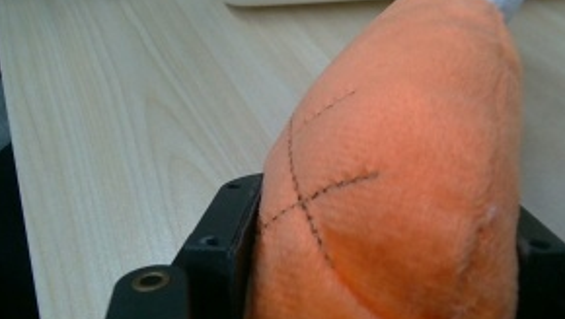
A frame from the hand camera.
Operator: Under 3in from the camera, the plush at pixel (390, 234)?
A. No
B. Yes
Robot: B.
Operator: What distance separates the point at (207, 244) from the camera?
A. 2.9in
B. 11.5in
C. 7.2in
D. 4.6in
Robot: A.
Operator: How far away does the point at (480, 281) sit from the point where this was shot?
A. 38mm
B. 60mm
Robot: B.
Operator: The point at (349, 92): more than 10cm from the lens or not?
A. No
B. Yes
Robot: A.
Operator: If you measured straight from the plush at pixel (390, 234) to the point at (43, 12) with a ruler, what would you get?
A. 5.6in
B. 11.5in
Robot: B.
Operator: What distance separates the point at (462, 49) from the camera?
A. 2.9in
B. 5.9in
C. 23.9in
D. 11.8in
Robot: A.
